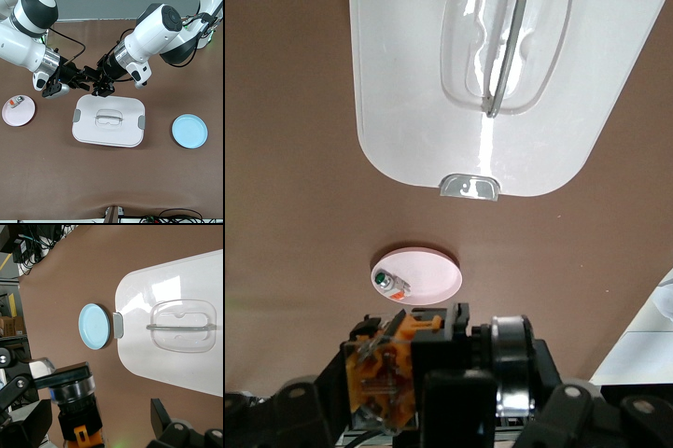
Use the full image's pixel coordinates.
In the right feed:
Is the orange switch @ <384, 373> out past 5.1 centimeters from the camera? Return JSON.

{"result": true}

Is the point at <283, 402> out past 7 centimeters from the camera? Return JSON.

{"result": true}

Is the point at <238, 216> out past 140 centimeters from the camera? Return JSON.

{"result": false}

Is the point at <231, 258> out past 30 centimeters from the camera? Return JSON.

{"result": true}

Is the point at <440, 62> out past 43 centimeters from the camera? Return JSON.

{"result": false}

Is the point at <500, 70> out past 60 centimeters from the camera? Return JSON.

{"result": false}

